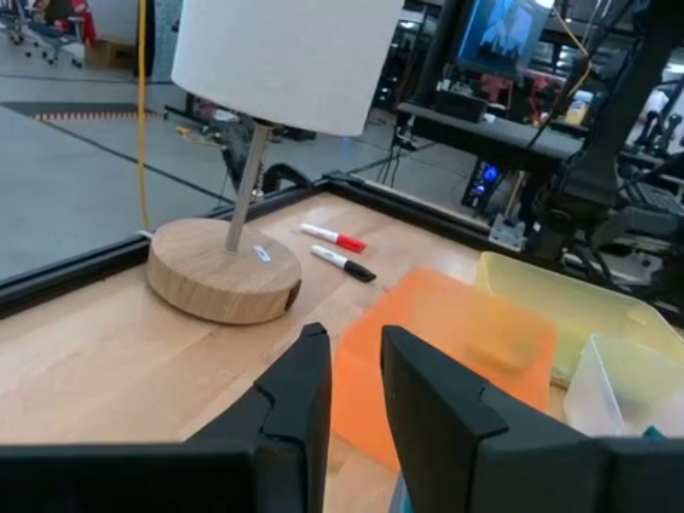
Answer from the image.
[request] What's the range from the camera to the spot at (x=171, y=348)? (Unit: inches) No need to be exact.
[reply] 13 inches
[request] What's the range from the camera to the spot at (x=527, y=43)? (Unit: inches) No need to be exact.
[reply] 52 inches
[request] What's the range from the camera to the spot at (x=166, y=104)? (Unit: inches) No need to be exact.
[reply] 194 inches
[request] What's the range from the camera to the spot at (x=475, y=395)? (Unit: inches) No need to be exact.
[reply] 3 inches
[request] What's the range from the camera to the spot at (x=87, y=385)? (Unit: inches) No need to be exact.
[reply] 11 inches
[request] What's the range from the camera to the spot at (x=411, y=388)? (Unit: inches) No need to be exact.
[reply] 3 inches
